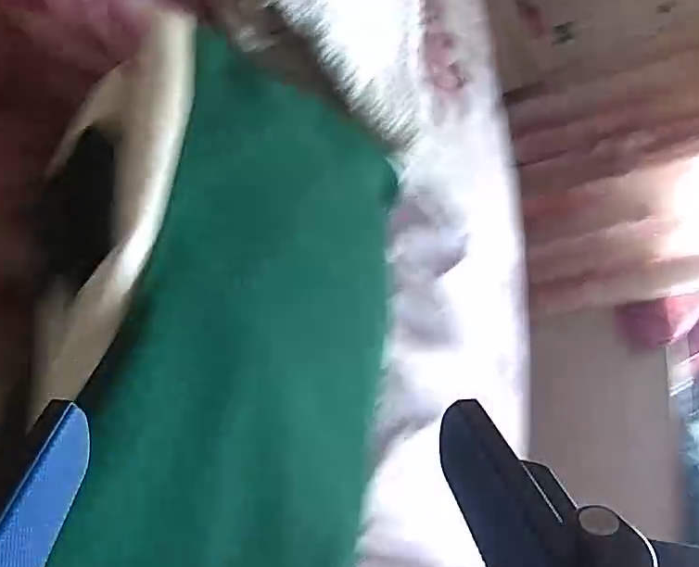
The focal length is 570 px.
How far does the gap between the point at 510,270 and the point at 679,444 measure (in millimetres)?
880

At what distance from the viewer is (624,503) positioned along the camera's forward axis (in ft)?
4.376

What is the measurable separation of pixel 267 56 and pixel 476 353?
463 millimetres

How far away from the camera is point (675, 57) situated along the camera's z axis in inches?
57.60

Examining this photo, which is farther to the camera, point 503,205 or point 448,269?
point 503,205

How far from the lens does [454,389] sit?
64.9cm

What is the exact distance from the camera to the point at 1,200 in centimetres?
22.8

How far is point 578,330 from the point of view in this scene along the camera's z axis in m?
1.510

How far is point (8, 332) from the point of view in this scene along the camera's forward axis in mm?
222

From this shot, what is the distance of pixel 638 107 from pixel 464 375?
123.5 centimetres

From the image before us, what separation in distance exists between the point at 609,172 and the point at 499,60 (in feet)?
1.602

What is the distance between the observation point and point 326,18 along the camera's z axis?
394mm

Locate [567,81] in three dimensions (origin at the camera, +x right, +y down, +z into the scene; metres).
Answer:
(0.725, -0.628, 1.683)

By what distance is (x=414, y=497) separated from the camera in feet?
1.766

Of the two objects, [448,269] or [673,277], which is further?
[673,277]

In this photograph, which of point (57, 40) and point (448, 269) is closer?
point (57, 40)

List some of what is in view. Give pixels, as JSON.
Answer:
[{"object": "green garment", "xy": [247, 365]}]

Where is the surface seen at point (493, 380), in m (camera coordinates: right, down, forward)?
(0.199, 0.132, 0.764)
